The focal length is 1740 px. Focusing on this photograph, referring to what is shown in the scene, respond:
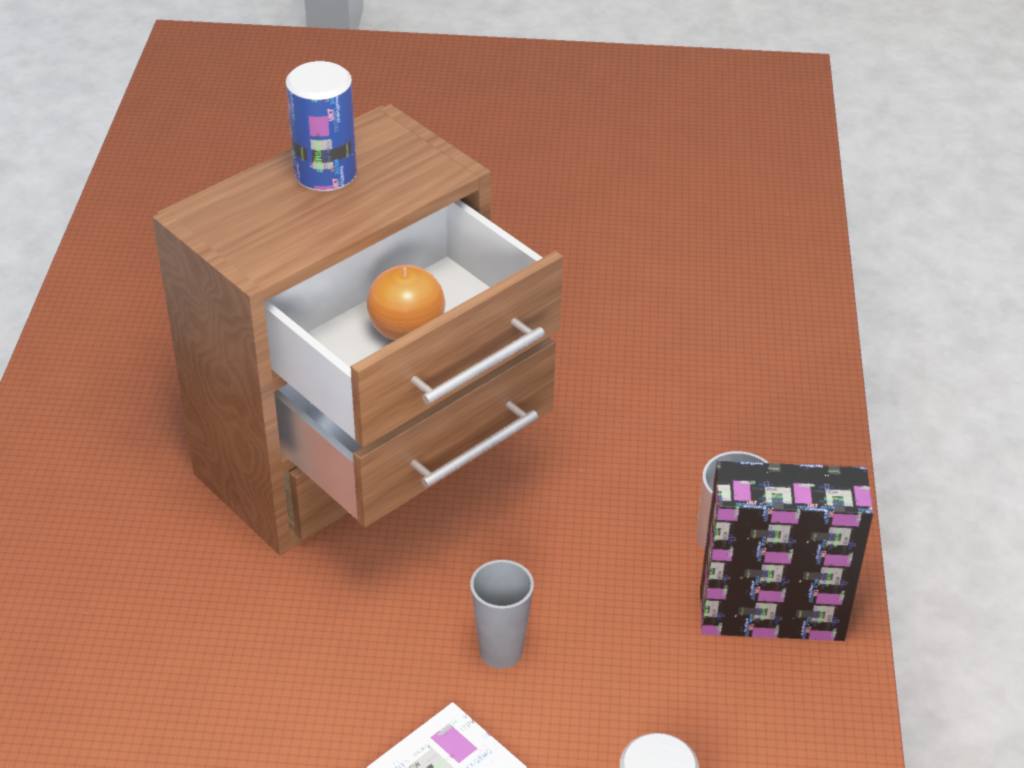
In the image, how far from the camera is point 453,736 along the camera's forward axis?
1737mm

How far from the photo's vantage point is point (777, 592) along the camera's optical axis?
5.996 feet

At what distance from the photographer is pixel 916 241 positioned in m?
3.46

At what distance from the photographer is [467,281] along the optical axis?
1.91 m

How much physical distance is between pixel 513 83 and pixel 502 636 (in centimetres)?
112.7

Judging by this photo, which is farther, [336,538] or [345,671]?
[336,538]

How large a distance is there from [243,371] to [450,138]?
2.816 feet

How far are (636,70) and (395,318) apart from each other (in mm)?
1053

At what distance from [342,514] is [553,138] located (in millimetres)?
814

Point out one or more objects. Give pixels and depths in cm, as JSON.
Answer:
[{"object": "cup", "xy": [501, 610], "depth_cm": 176.5}, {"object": "box", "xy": [784, 550], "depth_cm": 178.3}]

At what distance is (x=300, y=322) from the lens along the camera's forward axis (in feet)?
5.99

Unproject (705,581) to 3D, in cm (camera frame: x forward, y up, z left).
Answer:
(185.9, -21.1, -20.7)

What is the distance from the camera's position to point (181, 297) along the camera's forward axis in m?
1.83

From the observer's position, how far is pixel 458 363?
5.752 ft

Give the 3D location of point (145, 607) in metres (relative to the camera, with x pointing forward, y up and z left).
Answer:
(1.900, -0.244, 0.400)

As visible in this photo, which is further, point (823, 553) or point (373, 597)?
point (373, 597)

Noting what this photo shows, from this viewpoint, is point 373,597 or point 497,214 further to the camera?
point 497,214

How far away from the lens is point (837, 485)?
1.77 m
